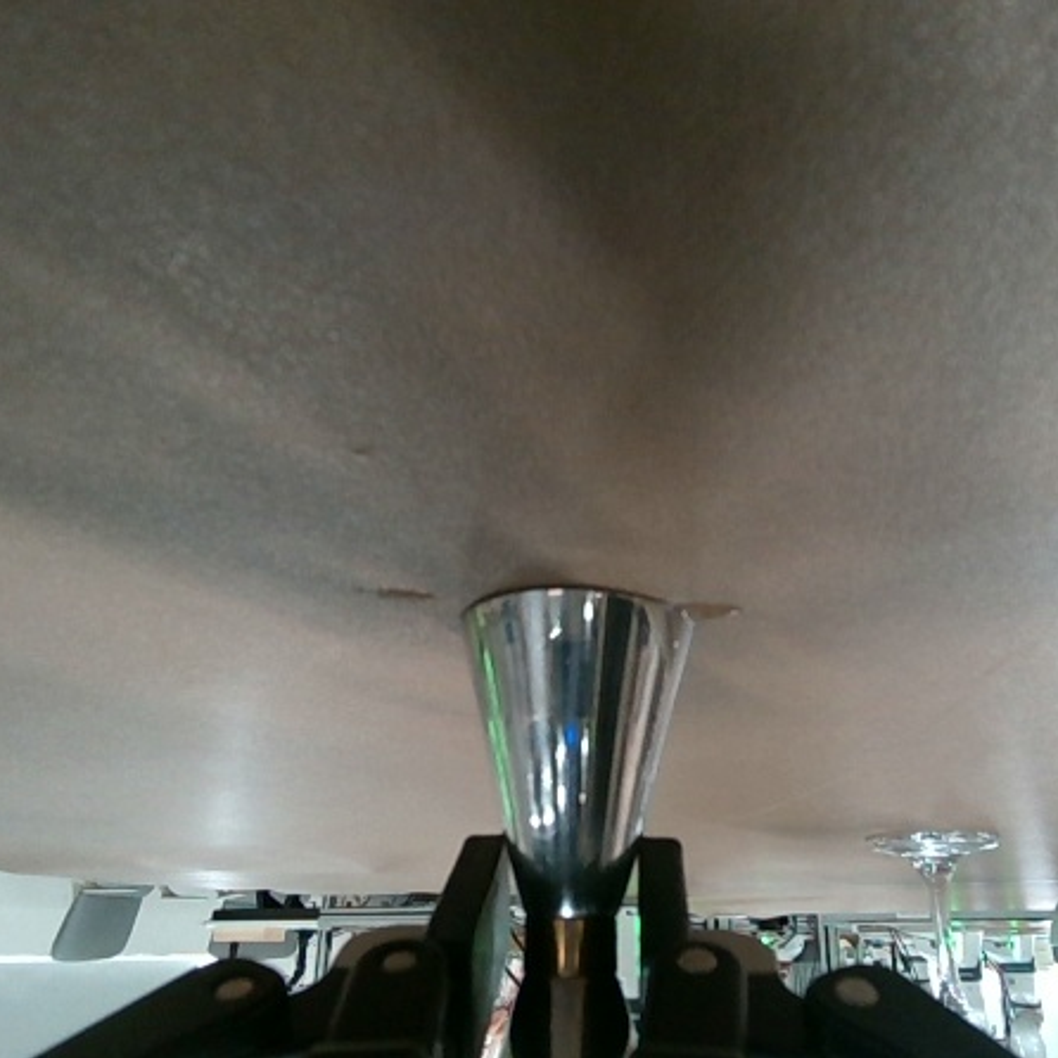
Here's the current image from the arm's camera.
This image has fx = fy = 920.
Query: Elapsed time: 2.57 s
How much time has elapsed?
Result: 2.57 s
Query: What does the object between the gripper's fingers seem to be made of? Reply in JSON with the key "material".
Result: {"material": "metal"}
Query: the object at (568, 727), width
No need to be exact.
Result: 3 cm.
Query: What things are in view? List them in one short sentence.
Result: There is a shiny metal jigger-like object, black gripper fingers, a stemmed clear glass, a brownish surface and some background equipment.
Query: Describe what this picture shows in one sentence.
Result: An upside-down view shows a black gripper holding a shiny, cone-shaped metal object against a brownish-grey surface, with a stemmed glass off to one side and a cluttered room in the background.
